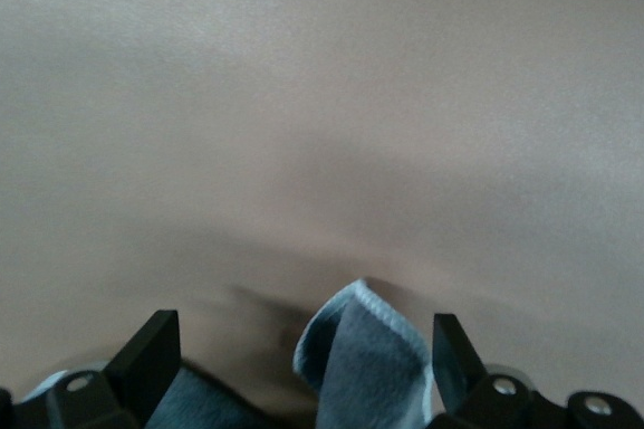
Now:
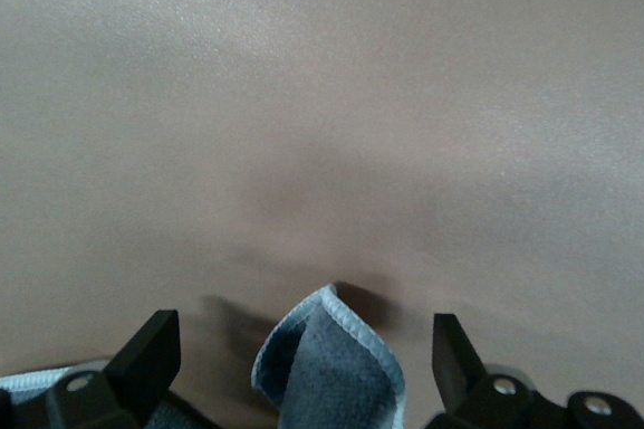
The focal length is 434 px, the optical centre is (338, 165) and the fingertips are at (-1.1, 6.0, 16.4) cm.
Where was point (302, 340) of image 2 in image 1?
[339, 328]
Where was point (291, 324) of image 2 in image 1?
[327, 315]
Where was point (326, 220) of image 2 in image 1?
[344, 216]
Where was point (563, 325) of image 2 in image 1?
[568, 311]
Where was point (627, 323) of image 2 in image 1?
[626, 307]
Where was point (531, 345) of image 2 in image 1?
[540, 330]
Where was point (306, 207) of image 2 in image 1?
[323, 203]
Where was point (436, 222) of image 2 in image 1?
[453, 222]
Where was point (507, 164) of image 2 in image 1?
[515, 168]
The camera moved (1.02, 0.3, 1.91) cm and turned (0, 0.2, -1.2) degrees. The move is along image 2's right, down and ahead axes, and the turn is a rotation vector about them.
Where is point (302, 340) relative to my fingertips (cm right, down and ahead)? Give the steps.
In image 1: (339, 328)
Lens distortion: small
Corrected for the turn = (339, 328) rotated by (0, -0.2, 1.2) degrees = (334, 328)
Parallax in x = 334 - 302 = 32 px
Pixels from centre = 334 - 338 = -4 px
Depth = (focal length · move right - pixels from centre · move ahead) / parallax = (434 · 1.02 - (-4) · 1.91) / 32 = (442.68 - (-7.64)) / 32 = 450.32 / 32 = 14.1 cm
Right of the camera = (x - centre x) · depth / focal length = (302 - 338) · 14.1 / 434 = -1.2 cm
Down from the camera = (y - centre y) · depth / focal length = (340 - 165) · 14.1 / 434 = 5.7 cm
From the fingertips = (right, down, depth) - fingertips = (-1.2, 5.7, 14.1) - (-1.1, 6.0, 16.4) = (-0.1, -0.3, -2.3) cm
Is that point where the fingertips would close? yes
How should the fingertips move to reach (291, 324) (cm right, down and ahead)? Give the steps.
In image 1: (327, 315)
Lens distortion: small
Corrected for the turn = (327, 315) rotated by (0, -0.2, 1.2) degrees = (322, 315)
Parallax in x = 322 - 291 = 31 px
Pixels from centre = 322 - 338 = -16 px
Depth = (focal length · move right - pixels from centre · move ahead) / parallax = (434 · 1.02 - (-16) · 1.91) / 31 = (442.68 - (-30.56)) / 31 = 473.24 / 31 = 15.3 cm
Right of the camera = (x - centre x) · depth / focal length = (291 - 338) · 15.3 / 434 = -1.7 cm
Down from the camera = (y - centre y) · depth / focal length = (324 - 165) · 15.3 / 434 = 5.6 cm
From the fingertips = (right, down, depth) - fingertips = (-1.7, 5.6, 15.3) - (-1.1, 6.0, 16.4) = (-0.6, -0.4, -1.1) cm
Is that point where the fingertips would close? yes
